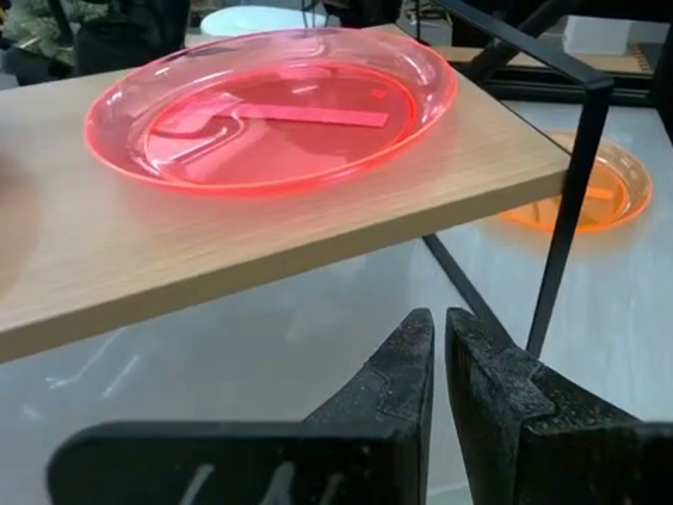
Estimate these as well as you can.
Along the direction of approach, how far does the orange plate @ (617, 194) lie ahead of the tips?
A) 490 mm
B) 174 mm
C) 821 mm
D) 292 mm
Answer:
D)
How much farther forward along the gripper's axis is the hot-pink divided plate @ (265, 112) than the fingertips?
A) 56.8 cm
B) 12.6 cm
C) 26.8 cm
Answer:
B)
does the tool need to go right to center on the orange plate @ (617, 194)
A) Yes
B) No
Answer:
A)
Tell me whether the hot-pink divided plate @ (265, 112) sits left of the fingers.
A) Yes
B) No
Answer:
A)
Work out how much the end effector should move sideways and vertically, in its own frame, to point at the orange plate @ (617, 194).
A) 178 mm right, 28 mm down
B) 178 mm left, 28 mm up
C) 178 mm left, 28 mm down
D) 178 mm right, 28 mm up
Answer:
A)
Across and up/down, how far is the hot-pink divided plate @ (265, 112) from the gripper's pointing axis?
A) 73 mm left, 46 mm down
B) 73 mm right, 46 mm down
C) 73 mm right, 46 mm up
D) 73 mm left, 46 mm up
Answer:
D)
